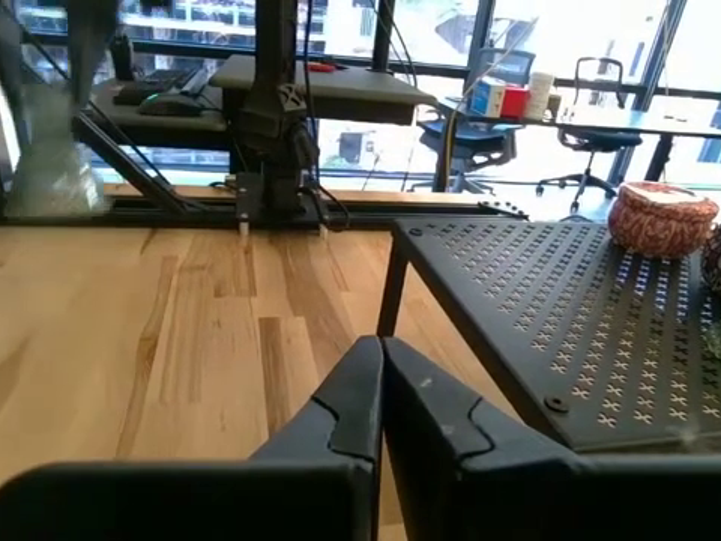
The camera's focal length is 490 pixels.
**Estimate the camera's range to pixel (346, 283).
[A] 0.33 meters
[B] 0.89 meters
[C] 1.46 meters
[D] 0.54 meters**
[D]

**Estimate the camera's range to pixel (212, 337).
[A] 0.20 meters
[B] 0.42 meters**
[B]

**Estimate the camera's range to pixel (461, 299).
[A] 0.53 meters
[B] 0.25 meters**
[B]

